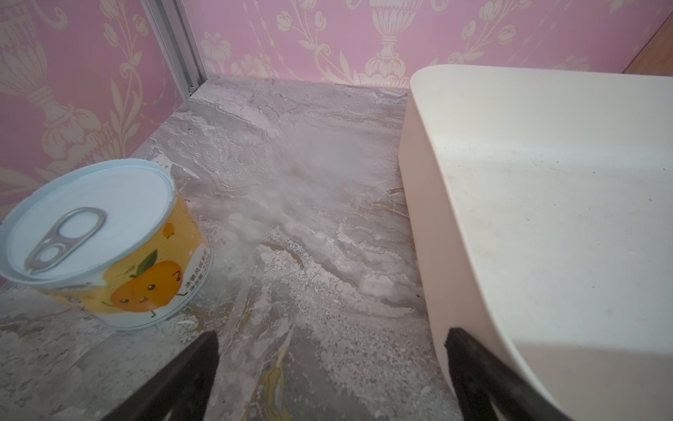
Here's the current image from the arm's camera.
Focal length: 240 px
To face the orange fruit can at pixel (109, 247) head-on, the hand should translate 10.4cm left and 2.3cm up.
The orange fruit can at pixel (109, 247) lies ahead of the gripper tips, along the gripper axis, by 2.7cm.
